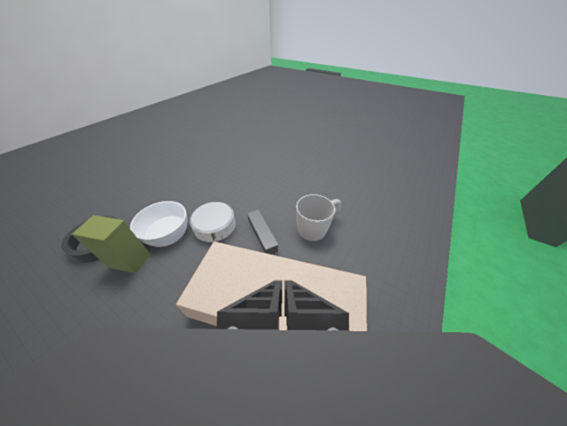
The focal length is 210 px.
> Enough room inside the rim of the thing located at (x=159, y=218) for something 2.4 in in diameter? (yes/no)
Yes.
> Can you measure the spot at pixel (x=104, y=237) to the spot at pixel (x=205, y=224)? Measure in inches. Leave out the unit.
5.8
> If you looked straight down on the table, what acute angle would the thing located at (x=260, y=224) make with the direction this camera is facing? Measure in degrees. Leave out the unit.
26
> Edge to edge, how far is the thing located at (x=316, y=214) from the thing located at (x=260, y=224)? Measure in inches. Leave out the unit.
2.1
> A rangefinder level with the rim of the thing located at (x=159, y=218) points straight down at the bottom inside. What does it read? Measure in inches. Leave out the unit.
1.3
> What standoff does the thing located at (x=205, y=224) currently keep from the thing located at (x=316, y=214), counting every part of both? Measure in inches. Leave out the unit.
5.0
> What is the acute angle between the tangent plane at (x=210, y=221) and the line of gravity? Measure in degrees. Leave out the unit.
90
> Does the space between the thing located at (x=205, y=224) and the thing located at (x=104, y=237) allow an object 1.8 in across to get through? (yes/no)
Yes.
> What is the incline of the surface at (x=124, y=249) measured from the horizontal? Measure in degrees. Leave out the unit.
90
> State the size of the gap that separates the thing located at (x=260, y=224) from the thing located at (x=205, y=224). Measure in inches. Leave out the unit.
1.1
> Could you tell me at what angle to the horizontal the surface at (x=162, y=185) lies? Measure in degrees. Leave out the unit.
0
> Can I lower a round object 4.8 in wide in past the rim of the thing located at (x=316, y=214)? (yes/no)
No.
